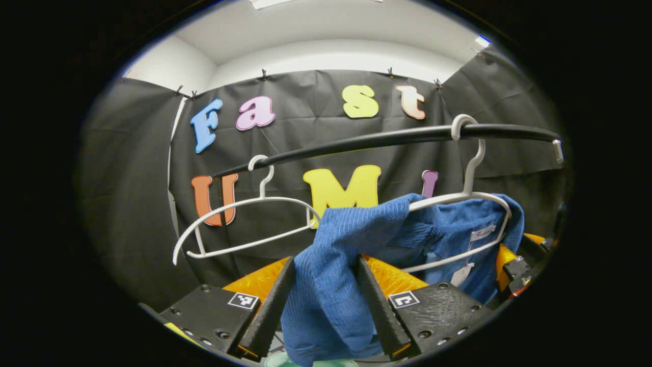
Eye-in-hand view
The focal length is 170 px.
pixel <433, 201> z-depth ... 113 millimetres
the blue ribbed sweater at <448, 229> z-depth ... 123 millimetres
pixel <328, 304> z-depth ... 91 millimetres
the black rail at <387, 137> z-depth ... 132 millimetres
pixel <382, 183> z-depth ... 626 millimetres
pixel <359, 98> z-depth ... 642 millimetres
